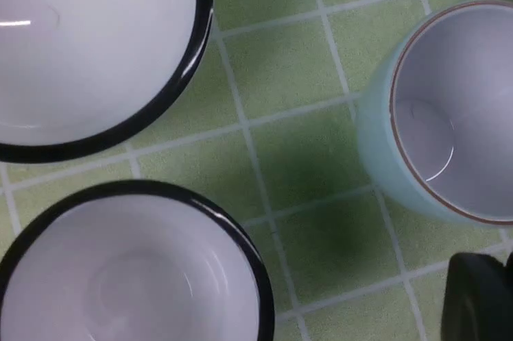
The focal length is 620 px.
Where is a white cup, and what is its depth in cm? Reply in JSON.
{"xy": [478, 105], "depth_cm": 25.5}
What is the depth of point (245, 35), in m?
0.262
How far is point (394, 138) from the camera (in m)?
0.192
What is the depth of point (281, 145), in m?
0.259
